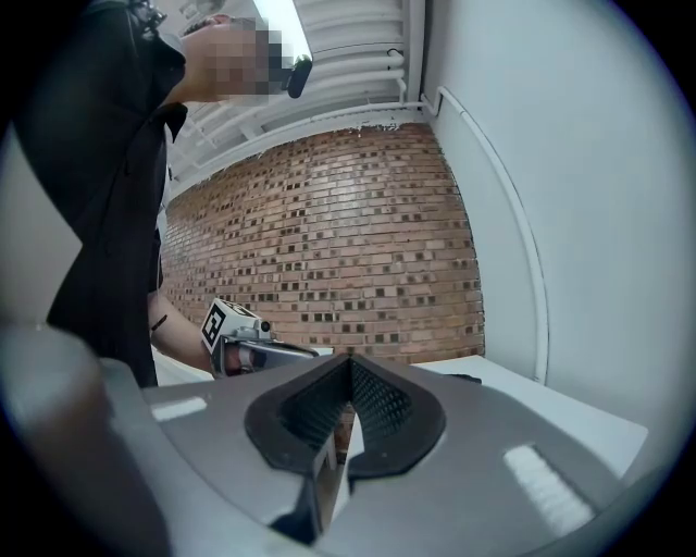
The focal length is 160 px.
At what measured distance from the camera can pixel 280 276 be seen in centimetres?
96.3

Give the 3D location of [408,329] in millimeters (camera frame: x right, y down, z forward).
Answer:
(290, 282, 799)

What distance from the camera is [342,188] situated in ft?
3.269

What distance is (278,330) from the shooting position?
2.981 feet

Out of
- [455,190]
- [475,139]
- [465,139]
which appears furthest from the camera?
[455,190]

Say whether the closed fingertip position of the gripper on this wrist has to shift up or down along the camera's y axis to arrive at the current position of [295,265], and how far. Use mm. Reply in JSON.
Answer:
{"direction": "up", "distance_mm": 102}

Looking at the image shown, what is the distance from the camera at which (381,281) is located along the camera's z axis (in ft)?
2.825

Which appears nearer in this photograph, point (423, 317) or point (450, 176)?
point (423, 317)

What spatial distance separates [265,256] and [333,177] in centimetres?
69.2

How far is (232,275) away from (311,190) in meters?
0.821

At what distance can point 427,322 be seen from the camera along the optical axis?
2.585 ft

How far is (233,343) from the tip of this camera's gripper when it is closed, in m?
0.168

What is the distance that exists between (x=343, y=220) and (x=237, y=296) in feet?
2.865

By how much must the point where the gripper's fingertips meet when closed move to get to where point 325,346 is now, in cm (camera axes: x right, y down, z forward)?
(-13.5, 34.2, 74.4)

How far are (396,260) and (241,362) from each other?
81.2cm

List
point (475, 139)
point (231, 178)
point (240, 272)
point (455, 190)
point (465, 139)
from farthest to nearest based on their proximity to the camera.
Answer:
point (231, 178) → point (240, 272) → point (455, 190) → point (465, 139) → point (475, 139)

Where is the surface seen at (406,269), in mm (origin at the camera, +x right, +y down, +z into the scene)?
(289, -26, 851)

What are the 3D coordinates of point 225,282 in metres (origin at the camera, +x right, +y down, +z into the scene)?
(-0.923, 0.059, 1.035)

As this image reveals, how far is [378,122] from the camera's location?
3.522 ft

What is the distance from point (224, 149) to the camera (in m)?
1.395

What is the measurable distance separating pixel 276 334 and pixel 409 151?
150.0cm

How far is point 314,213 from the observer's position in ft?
3.266

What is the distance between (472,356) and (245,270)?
1.473m

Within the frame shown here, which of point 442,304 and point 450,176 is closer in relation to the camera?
point 442,304

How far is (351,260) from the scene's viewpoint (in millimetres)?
905

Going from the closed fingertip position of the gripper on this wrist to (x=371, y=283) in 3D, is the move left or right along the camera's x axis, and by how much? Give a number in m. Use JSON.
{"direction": "right", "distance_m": 0.111}

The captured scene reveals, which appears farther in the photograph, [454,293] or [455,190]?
[455,190]
